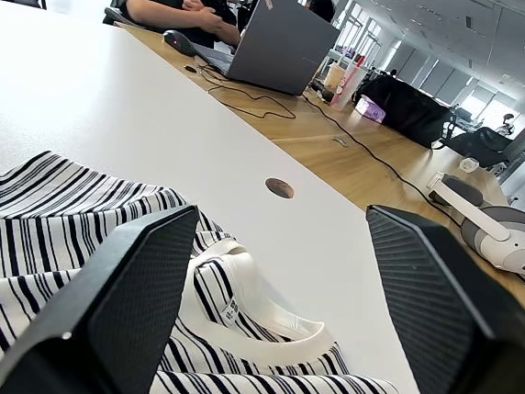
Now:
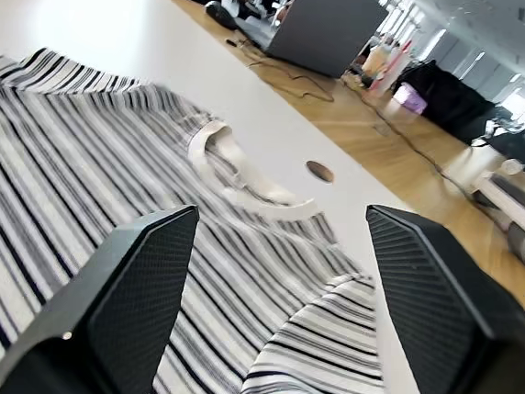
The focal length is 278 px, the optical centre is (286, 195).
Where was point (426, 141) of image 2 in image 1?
[386, 149]
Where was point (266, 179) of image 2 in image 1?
[225, 201]
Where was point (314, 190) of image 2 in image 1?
[274, 208]
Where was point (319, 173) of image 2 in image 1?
[280, 189]
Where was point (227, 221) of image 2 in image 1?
hidden
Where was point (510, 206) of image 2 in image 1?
[462, 203]
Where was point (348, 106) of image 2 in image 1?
[310, 121]
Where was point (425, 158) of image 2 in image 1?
[385, 165]
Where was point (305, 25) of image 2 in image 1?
[261, 49]
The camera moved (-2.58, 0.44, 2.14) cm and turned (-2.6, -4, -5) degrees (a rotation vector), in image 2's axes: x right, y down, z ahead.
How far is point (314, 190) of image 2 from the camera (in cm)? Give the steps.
Match in image 1: (274, 208)
Lens distortion: small
Corrected for the turn = (274, 208) rotated by (2.6, 4, 5) degrees = (293, 195)
Shift in x = 293 - 314 = -21 px
Pixels from centre = 293 - 286 = 7 px
Depth = (focal length * move right - pixels from centre * move ahead) / shift = (278 * (-2.58) - 7 * 2.14) / (-21) = (-717.24 - 14.98) / (-21) = -732.22 / (-21) = 34.9 cm
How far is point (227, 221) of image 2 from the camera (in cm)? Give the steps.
Match in image 1: hidden, so can't triangulate
Depth ~ 24.2 cm
